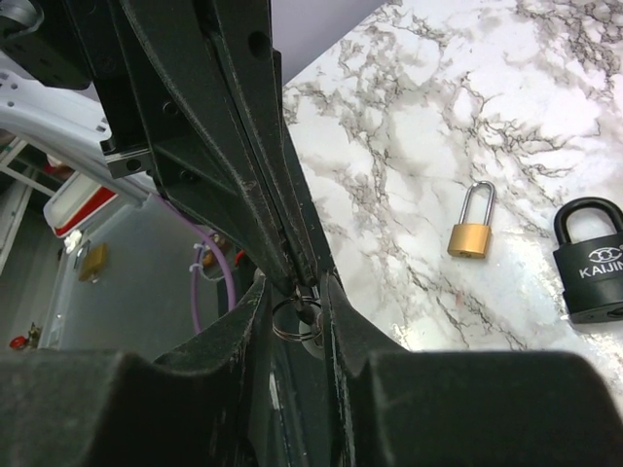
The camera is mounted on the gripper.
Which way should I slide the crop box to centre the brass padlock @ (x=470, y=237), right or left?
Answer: right
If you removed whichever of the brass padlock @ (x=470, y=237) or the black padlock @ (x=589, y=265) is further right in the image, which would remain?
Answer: the brass padlock
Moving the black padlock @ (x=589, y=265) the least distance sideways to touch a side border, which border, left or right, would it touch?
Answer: right
